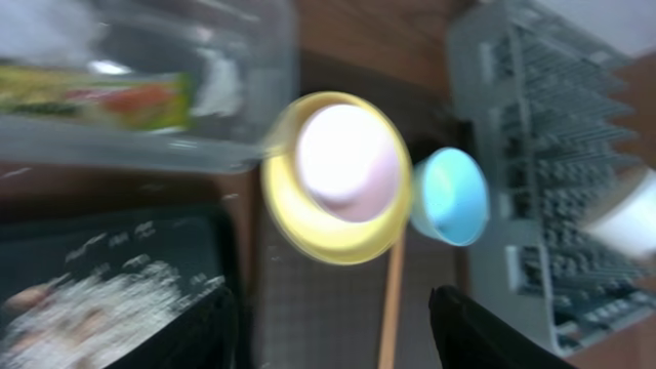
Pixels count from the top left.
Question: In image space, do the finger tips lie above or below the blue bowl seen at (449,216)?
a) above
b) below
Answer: b)

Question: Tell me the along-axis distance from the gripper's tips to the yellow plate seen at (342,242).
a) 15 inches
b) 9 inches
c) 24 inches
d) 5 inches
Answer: b)

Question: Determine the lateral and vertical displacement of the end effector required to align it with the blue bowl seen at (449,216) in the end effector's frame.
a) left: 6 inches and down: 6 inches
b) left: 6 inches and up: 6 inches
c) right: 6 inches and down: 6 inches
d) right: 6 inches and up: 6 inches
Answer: c)

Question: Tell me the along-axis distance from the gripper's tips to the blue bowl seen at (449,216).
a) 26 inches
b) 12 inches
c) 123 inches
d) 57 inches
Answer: b)

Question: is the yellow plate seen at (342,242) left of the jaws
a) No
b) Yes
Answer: a)

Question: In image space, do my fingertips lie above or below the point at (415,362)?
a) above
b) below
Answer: a)

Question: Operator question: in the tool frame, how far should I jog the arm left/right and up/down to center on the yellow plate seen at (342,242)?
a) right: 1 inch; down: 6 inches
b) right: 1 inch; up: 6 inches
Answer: a)

